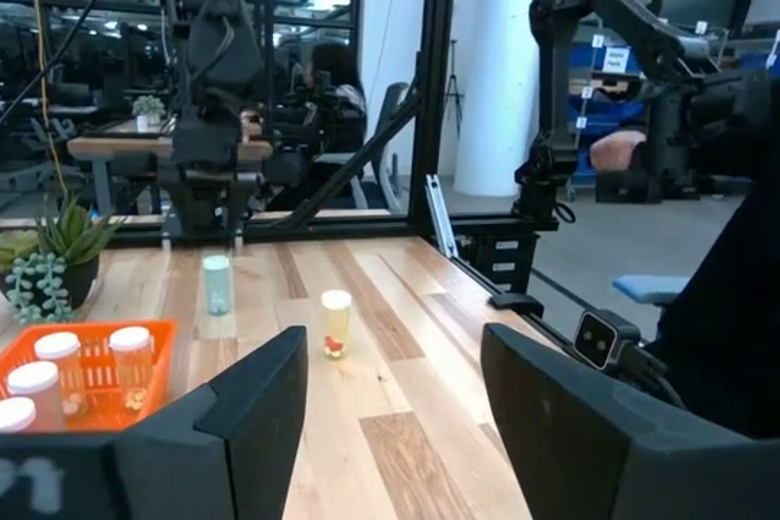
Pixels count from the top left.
1. To back away from the round white cap located at (57, 345), should the gripper move toward the right or left side of the image?
Right
2. Reading the photo right to left like a line of Arabic text, do you come to the round white cap located at (57, 345) after or before the photo's centre?
After
